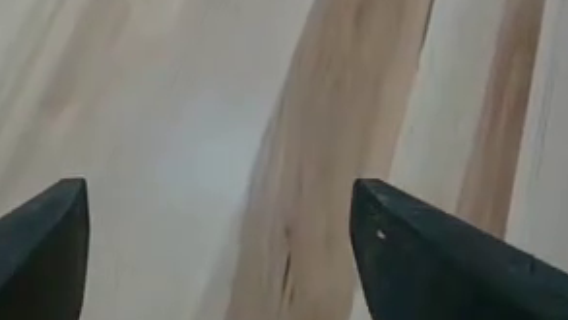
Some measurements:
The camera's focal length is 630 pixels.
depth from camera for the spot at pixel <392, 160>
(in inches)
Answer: 8.8 inches
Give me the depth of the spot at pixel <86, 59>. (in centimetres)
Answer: 19.5 centimetres
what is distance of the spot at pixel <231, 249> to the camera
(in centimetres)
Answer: 19.4 centimetres
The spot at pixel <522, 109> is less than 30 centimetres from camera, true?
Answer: yes
